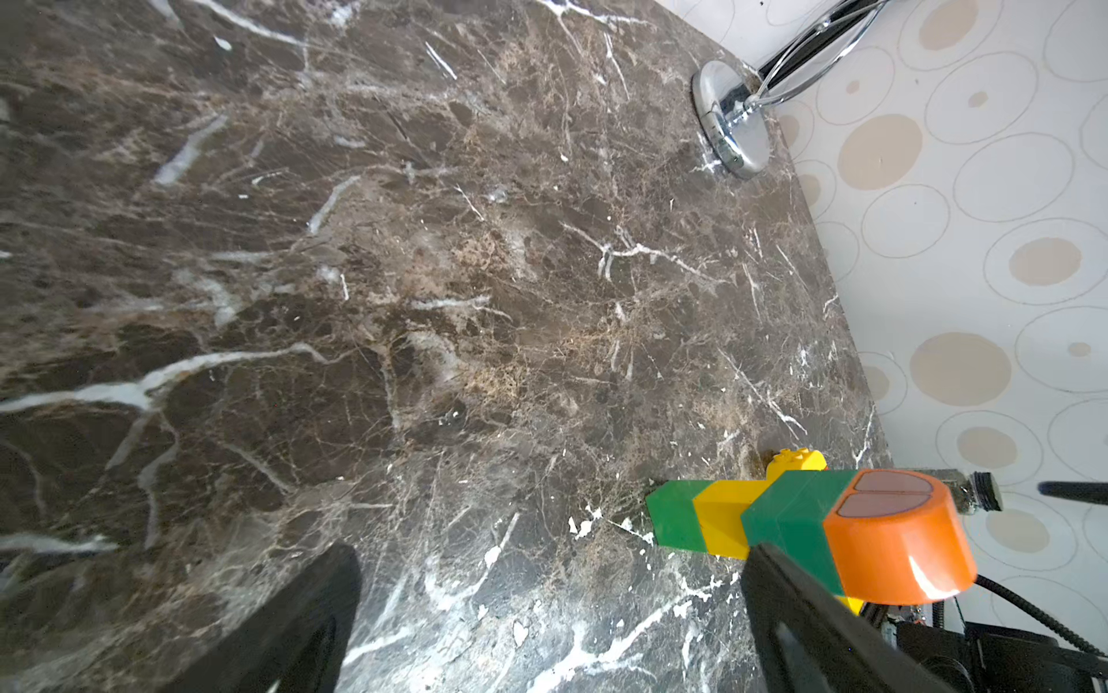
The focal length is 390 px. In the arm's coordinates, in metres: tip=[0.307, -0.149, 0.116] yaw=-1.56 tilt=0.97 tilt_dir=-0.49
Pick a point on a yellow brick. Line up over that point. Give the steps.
Yellow brick: pixel (725, 499)
Where the gripper would land: (412, 532)
Gap right in the image: about 0.159 m
Gap up in the image: about 0.012 m
Image right, in the arm's axes = (cos(yaw), sin(yaw)) = (cos(-1.56), sin(-1.56)) = (0.011, -1.000)
Image up, in the arm's axes = (-sin(yaw), cos(yaw)) = (1.000, 0.011)
Move = gap right * image right + gap up * image up = 0.159 * (0.011, -1.000) + 0.012 * (1.000, 0.011) = (0.014, -0.159) m
Goal = tip + move = (0.307, -0.149) + (0.014, -0.159) = (0.321, -0.308) m
Distance to move = sqrt(0.014^2 + (-0.159)^2) = 0.160 m
Lined up before the move (within 0.02 m)? 0.160 >= 0.02, so no
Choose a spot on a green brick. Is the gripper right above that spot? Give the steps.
Green brick: pixel (671, 509)
Where the gripper would land: (412, 532)
Gap right in the image: about 0.160 m
Gap up in the image: about 0.006 m
Image right, in the arm's axes = (cos(yaw), sin(yaw)) = (cos(-1.56), sin(-1.56)) = (0.011, -1.000)
Image up, in the arm's axes = (-sin(yaw), cos(yaw)) = (1.000, 0.011)
Move = gap right * image right + gap up * image up = 0.160 * (0.011, -1.000) + 0.006 * (1.000, 0.011) = (0.008, -0.160) m
Goal = tip + move = (0.307, -0.149) + (0.008, -0.160) = (0.315, -0.309) m
Distance to move = sqrt(0.008^2 + (-0.160)^2) = 0.160 m
Lined up (within 0.02 m)? 0.160 >= 0.02, so no
